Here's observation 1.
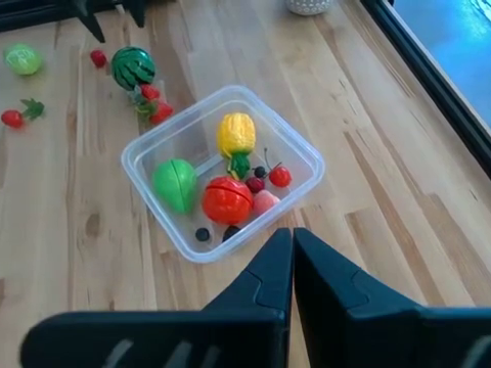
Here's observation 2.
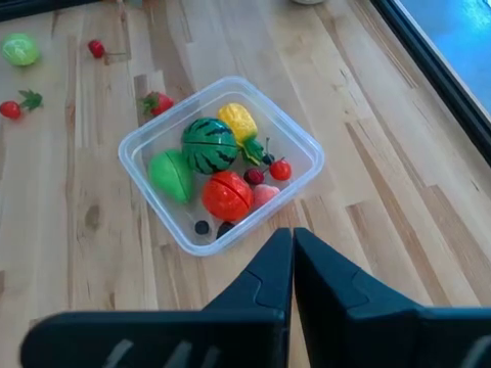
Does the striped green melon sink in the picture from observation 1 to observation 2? yes
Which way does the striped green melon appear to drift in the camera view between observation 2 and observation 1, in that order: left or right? left
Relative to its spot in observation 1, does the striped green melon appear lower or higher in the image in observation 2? lower
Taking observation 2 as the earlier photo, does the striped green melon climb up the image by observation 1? yes
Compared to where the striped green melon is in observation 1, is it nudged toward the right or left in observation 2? right
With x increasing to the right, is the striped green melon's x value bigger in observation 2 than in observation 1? yes
